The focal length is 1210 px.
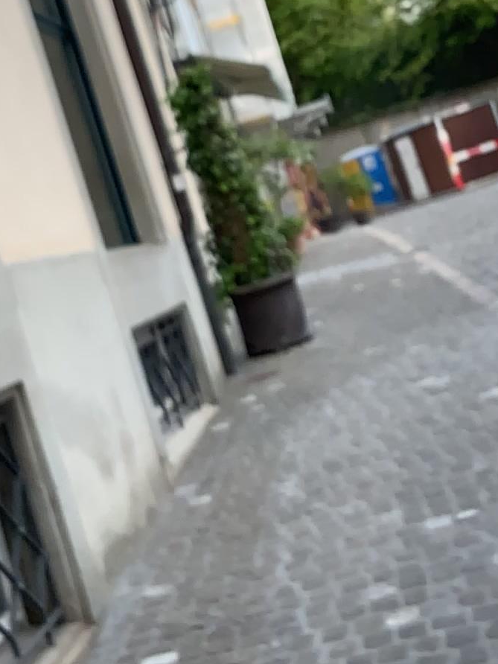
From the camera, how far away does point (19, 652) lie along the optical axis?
3762 mm

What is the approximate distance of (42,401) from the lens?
14.2 feet

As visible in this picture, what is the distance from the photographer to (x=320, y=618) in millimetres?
3677

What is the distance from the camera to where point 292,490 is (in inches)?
194

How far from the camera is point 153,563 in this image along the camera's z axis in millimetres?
4622

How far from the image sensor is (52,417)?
4.52 meters
